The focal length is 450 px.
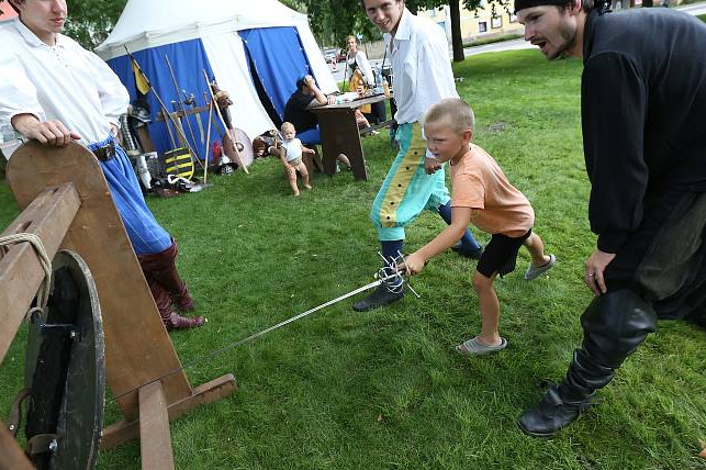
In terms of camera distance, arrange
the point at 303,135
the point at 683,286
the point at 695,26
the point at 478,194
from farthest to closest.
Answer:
the point at 303,135 > the point at 478,194 > the point at 683,286 > the point at 695,26

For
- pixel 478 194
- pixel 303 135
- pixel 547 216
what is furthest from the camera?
pixel 303 135

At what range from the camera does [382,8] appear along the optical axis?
9.58 ft

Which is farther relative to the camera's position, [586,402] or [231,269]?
[231,269]

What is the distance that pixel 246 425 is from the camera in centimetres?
245

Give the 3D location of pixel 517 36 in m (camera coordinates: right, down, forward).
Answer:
(11.94, -14.38, 32.04)

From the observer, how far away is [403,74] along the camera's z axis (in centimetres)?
307

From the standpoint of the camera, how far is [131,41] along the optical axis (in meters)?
8.74

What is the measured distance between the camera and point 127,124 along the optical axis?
826cm

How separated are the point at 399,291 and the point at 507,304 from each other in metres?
0.73

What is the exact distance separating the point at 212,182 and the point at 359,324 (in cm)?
545

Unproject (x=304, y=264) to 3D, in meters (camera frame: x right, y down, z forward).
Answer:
(-0.44, 0.26, 4.16)

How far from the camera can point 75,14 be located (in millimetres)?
10469

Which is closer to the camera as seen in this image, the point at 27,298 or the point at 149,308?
the point at 27,298

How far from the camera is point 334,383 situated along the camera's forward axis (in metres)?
2.61

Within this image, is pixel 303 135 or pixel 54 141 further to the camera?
pixel 303 135

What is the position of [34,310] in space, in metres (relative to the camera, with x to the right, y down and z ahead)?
(-0.81, 0.19, 1.17)

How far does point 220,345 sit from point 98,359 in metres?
2.01

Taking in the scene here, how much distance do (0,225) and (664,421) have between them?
29.9 ft

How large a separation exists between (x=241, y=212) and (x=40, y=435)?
4772 mm

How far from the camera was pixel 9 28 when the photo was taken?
2138mm

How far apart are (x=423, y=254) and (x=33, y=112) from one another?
1.81m

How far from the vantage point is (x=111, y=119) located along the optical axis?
259 cm
